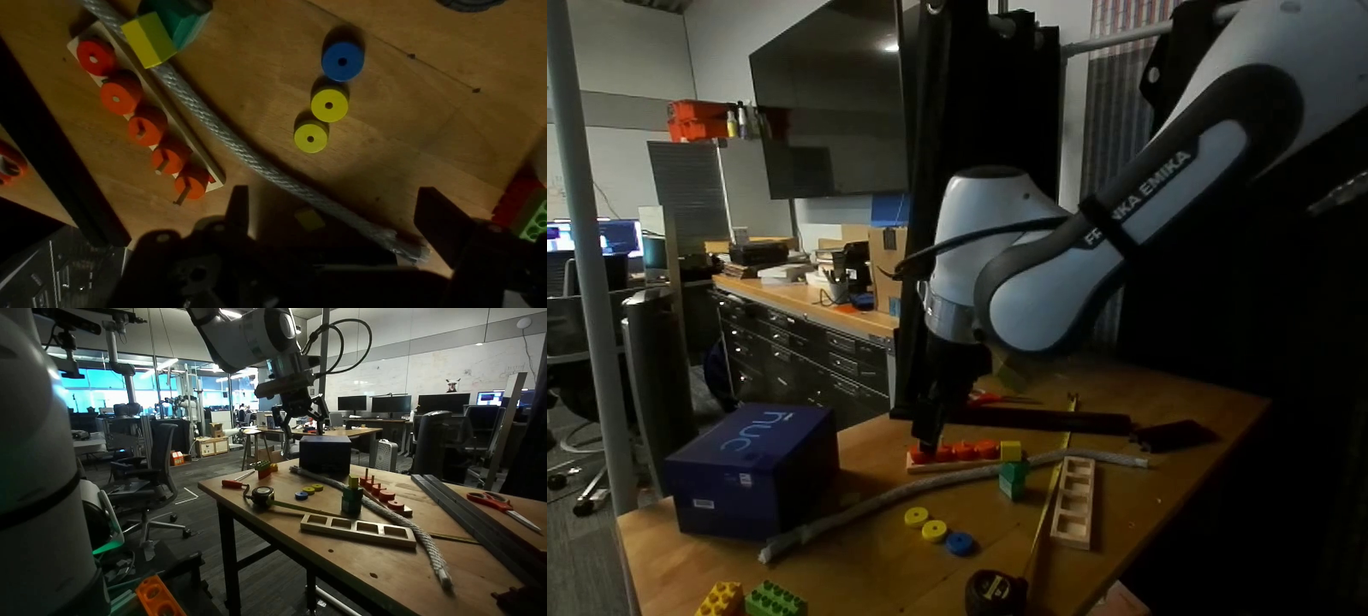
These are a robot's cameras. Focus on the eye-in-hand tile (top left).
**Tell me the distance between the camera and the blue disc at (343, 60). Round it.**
about 0.28 meters

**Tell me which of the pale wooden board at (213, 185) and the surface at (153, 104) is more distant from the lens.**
the pale wooden board at (213, 185)

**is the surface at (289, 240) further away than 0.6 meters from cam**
no

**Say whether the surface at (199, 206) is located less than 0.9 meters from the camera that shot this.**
yes

